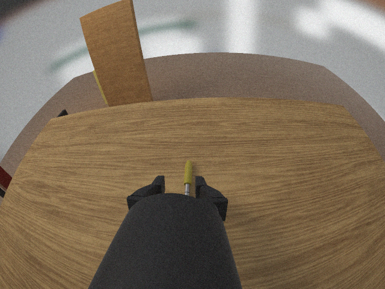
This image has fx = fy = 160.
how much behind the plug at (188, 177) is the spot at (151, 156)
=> Roughly 42 mm farther from the camera.
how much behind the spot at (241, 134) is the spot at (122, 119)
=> Roughly 60 mm farther from the camera.
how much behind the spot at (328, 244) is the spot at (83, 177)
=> Roughly 105 mm farther from the camera.
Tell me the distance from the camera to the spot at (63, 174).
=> Around 231 mm.
